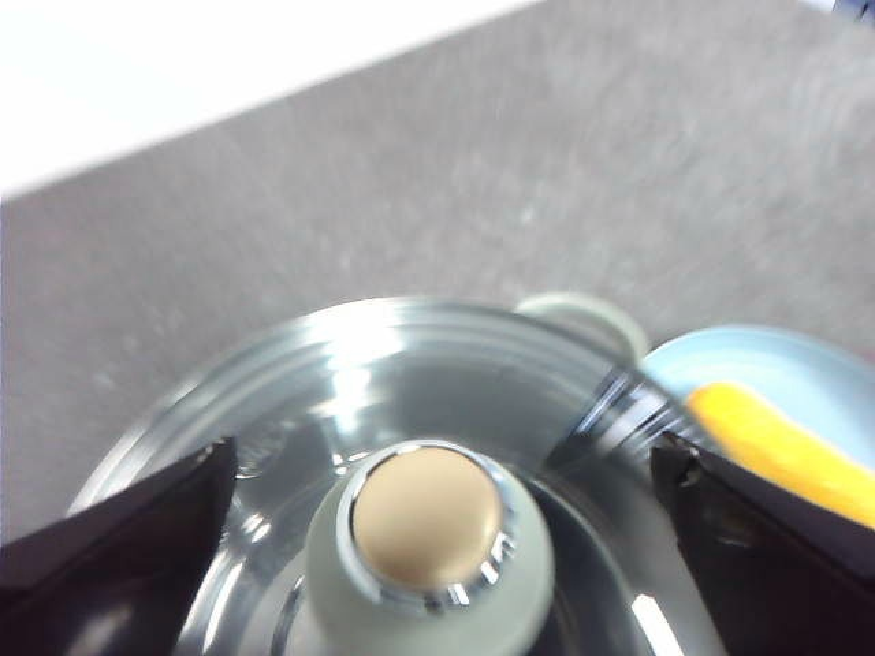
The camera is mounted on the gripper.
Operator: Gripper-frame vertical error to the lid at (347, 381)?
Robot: down by 43 mm
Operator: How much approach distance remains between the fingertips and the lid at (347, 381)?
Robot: 127 mm
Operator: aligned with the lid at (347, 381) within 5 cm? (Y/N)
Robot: N
